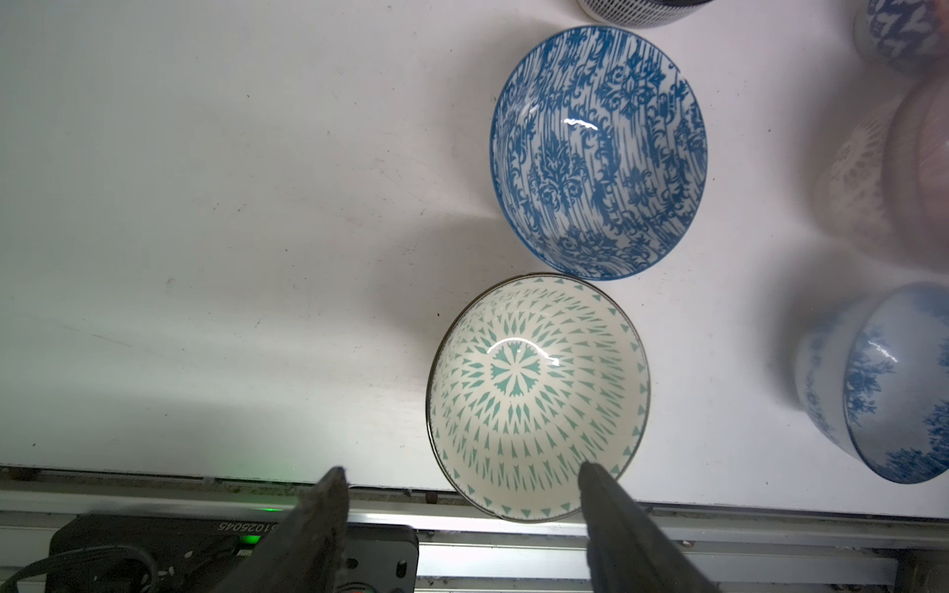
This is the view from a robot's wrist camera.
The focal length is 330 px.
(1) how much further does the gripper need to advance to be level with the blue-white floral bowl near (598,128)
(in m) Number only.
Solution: 0.165
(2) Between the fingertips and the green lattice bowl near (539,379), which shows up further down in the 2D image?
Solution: the fingertips
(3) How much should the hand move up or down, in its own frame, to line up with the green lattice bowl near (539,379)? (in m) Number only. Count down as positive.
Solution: 0.060
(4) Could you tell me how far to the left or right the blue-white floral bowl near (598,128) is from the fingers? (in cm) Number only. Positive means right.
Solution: 8.0
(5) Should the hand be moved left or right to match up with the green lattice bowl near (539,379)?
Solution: right
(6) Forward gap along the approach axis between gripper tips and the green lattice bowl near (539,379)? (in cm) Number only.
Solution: 11.0
